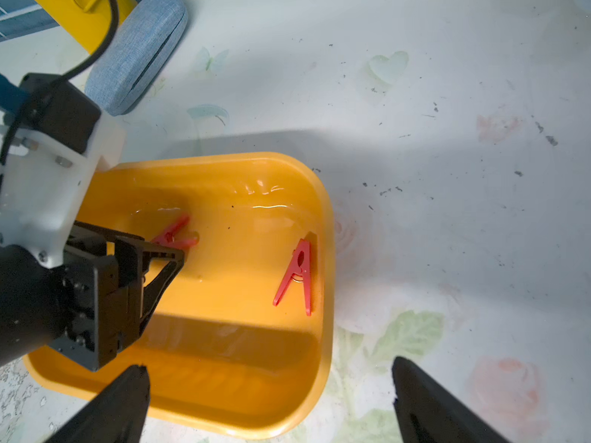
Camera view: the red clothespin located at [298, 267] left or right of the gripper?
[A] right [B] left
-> A
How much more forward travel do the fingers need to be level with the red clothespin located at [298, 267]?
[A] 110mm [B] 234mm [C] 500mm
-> A
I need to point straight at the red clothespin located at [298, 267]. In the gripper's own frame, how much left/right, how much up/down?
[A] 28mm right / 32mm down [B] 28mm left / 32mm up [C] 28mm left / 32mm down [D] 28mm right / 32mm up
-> A
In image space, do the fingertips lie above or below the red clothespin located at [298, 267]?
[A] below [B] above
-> A
